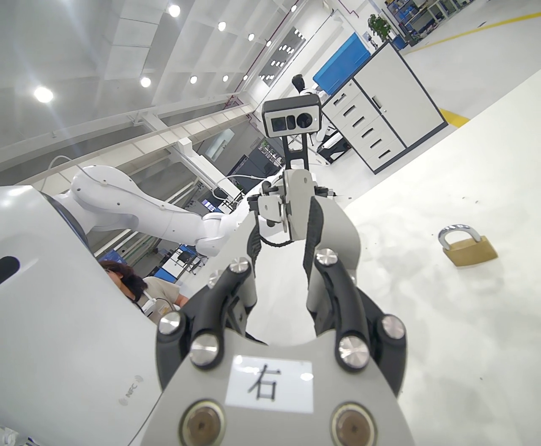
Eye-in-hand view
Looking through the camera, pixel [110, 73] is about 10 feet away.
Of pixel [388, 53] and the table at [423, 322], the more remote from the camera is pixel [388, 53].
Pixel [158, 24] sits 10 feet from the camera.
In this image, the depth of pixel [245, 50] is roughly 16 feet.
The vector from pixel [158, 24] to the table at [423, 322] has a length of 15 feet.
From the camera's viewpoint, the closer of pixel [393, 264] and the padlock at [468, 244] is the padlock at [468, 244].
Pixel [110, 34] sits 8 feet from the camera.
